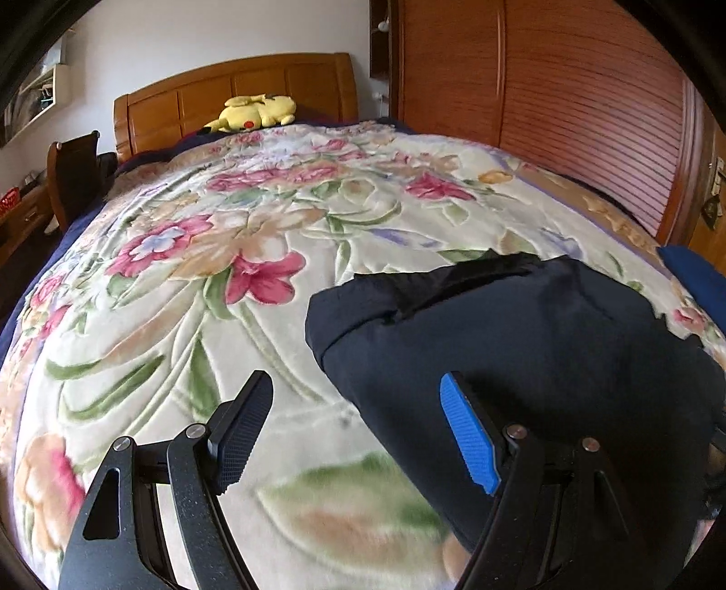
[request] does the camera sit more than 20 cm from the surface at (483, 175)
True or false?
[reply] True
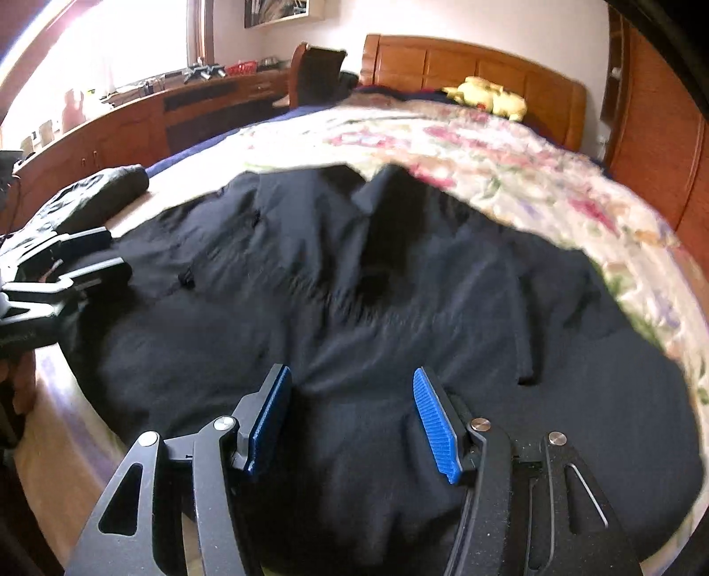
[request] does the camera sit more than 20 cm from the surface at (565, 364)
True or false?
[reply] False
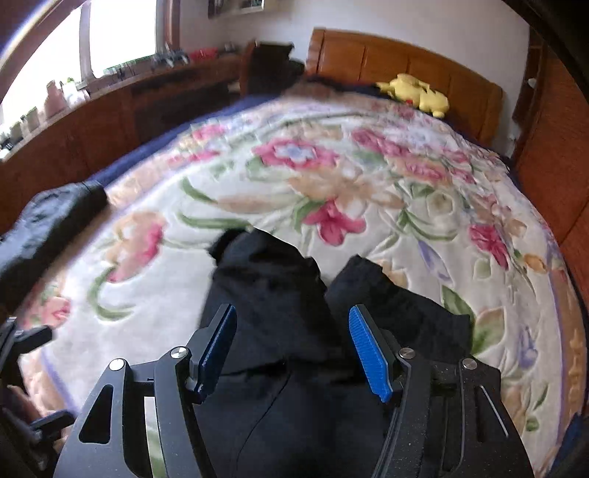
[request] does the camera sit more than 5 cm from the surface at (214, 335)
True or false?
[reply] True
